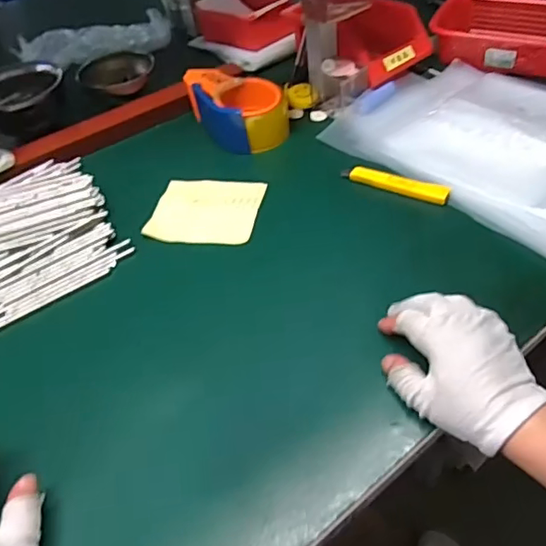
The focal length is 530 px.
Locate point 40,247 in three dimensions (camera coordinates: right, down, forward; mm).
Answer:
(-240, -27, 576)

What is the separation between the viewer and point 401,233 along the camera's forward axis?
556mm

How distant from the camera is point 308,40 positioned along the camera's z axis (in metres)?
0.711

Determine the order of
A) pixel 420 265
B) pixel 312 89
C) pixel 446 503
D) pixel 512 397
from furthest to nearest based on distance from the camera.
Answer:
1. pixel 446 503
2. pixel 312 89
3. pixel 420 265
4. pixel 512 397

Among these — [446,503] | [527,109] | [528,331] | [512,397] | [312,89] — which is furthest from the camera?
[446,503]

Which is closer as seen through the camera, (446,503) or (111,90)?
(111,90)

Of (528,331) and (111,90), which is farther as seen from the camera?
(111,90)

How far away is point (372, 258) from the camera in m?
0.562

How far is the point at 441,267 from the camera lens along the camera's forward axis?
0.526m

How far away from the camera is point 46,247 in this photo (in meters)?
0.575

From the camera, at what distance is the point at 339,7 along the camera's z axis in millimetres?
605

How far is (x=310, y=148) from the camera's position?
0.655 meters

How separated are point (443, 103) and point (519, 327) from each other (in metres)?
0.337

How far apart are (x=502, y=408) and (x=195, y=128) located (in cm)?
53.3

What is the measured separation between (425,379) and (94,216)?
393 mm

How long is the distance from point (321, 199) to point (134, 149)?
261mm

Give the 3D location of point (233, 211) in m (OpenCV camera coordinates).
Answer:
(-0.042, -0.068, 0.600)

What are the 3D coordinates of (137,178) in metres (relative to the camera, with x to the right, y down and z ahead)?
(-0.158, -0.113, 0.648)

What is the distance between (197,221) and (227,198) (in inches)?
1.91

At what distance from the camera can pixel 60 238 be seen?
1.893 ft

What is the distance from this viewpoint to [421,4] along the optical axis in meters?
0.933

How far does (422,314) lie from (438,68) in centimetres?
47.7

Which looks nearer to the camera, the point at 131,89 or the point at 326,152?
the point at 326,152
